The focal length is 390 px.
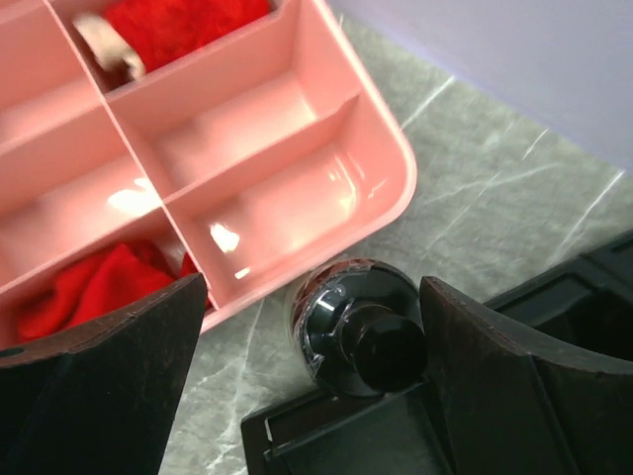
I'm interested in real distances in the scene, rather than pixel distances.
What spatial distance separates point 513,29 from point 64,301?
0.300 metres

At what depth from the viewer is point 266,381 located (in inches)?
10.06

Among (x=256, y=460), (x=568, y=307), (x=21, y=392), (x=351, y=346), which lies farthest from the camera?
(x=568, y=307)

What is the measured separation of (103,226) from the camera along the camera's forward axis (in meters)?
0.247

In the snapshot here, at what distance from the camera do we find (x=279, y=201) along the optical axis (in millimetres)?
262

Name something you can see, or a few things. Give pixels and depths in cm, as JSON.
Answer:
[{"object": "pink compartment tray", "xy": [386, 168], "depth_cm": 20.9}, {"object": "black cap", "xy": [361, 332], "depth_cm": 12.7}]

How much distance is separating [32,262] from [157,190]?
0.118 metres

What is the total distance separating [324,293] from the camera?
154 mm

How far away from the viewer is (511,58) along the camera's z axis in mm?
258

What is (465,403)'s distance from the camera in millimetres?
98

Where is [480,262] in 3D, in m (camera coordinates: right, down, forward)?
(0.112, 0.020, 0.278)

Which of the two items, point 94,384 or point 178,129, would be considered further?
point 178,129

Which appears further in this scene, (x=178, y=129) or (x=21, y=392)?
(x=178, y=129)

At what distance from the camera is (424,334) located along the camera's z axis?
5.43 inches

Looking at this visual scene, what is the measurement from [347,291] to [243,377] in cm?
14.0

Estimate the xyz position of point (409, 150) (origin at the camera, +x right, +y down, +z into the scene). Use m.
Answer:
(0.042, -0.041, 0.189)

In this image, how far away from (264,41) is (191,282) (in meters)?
0.150

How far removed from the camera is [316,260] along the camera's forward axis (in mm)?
179
